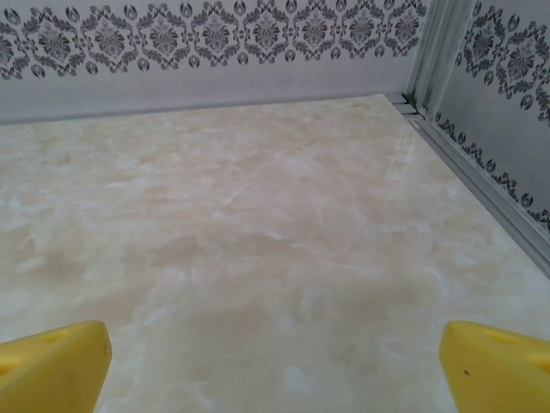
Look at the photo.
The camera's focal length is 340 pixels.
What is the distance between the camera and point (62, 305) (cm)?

About 20.7 cm from the camera.

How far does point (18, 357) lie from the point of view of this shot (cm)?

About 7.1 cm from the camera.

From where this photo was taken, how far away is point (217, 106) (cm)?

Roughly 44.3 cm.

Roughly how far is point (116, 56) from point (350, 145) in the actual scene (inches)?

approx 11.2 in

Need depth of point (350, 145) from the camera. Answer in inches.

About 13.6 in from the camera.

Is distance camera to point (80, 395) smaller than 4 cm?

no

